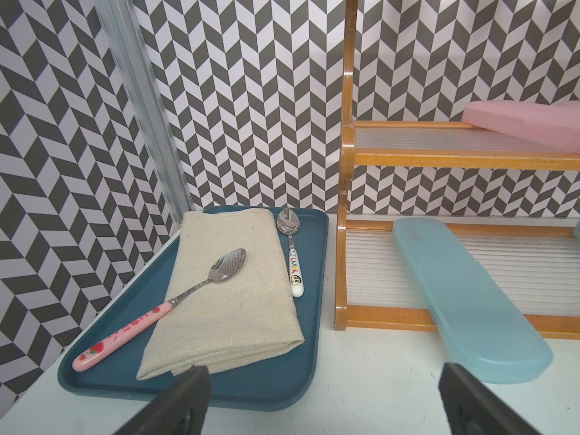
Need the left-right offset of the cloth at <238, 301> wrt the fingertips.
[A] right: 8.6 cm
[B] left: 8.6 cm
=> B
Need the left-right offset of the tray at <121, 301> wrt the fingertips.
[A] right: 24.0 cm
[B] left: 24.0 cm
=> B
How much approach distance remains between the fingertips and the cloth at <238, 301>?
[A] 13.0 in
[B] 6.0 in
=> B
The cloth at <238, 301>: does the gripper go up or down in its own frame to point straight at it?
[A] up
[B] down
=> B
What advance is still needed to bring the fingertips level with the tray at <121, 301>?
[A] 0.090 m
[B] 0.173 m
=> B
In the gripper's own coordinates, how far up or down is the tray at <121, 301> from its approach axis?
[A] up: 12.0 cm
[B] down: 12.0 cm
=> B
